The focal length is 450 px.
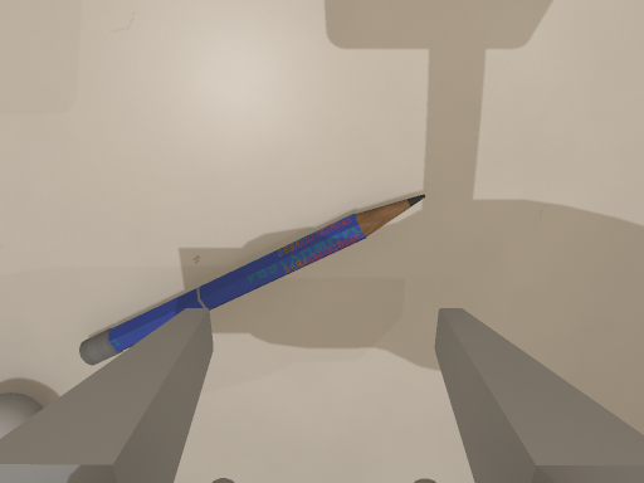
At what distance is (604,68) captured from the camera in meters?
0.14

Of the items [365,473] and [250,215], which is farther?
[365,473]

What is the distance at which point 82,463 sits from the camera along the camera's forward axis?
0.266ft

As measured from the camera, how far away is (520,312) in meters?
0.18

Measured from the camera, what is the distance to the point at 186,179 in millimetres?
157

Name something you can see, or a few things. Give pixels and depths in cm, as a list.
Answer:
- pencil (245, 278): 16.1 cm

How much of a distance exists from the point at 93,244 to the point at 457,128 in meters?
0.14

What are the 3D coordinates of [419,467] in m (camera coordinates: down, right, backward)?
(0.108, 0.047, -0.215)

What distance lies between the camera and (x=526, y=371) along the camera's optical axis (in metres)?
0.11

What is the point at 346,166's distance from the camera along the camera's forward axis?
0.16 m

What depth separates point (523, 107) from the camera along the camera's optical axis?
0.15 metres

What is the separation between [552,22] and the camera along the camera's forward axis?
138 mm

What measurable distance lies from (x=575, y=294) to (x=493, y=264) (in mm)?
37

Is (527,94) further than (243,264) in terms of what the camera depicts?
No

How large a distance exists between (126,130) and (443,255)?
0.396ft

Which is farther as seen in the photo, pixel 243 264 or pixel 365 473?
pixel 365 473

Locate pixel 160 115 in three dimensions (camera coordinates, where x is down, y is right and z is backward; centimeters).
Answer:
(-4.2, -5.3, -14.8)

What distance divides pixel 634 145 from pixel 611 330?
77 millimetres
